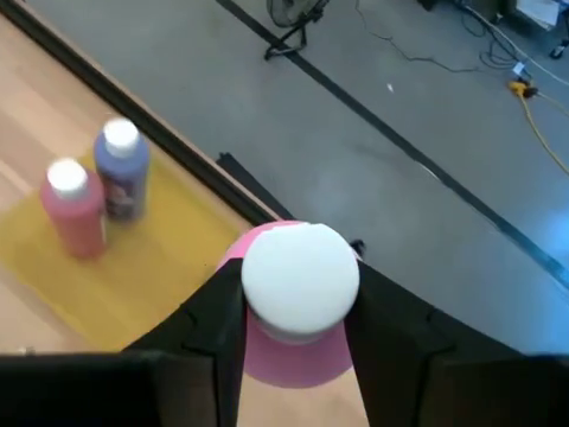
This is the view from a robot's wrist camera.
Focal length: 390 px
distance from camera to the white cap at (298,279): 0.09 meters
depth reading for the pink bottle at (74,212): 0.31 meters
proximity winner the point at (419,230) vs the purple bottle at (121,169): The purple bottle at (121,169)
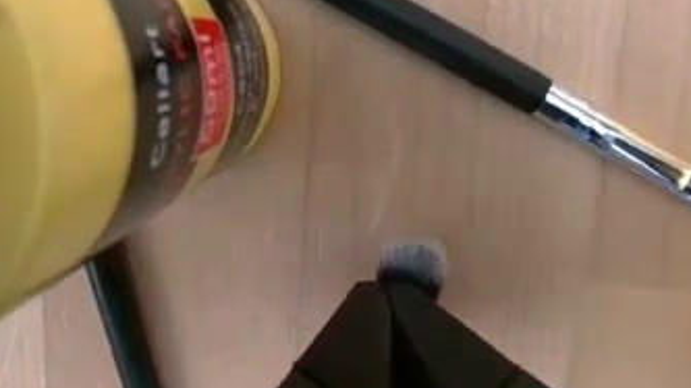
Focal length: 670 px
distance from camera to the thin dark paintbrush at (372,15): 0.10 meters
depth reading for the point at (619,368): 0.11 meters
